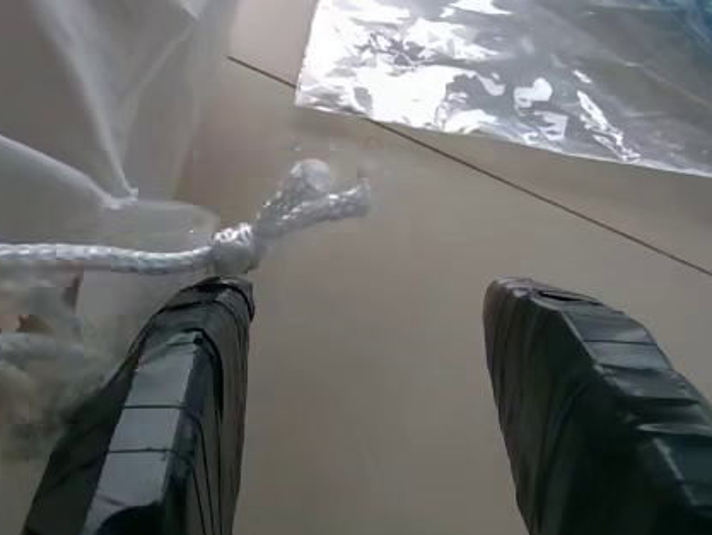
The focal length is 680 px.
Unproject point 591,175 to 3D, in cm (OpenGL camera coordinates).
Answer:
(6.8, 2.7, -19.9)

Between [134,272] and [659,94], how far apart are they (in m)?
0.20

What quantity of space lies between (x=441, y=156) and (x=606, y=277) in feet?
0.18

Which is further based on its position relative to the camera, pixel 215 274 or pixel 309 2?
pixel 309 2

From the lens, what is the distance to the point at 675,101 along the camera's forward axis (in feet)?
0.74

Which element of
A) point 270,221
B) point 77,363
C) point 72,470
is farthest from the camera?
point 270,221

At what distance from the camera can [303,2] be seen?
218mm

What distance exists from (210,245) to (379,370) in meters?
0.05

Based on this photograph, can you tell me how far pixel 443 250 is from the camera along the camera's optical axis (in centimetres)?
17.0

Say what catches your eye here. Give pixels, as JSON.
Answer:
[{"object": "knotted cords", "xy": [270, 235]}]

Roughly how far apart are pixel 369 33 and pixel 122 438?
7.06 inches

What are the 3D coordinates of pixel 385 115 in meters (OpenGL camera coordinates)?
(0.008, 0.044, -0.195)

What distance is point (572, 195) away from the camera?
193 mm

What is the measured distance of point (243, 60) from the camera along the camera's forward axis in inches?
7.71

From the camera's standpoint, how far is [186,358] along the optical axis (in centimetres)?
6.9

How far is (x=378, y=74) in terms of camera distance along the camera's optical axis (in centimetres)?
20.4

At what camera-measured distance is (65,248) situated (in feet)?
0.24

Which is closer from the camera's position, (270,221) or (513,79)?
(270,221)
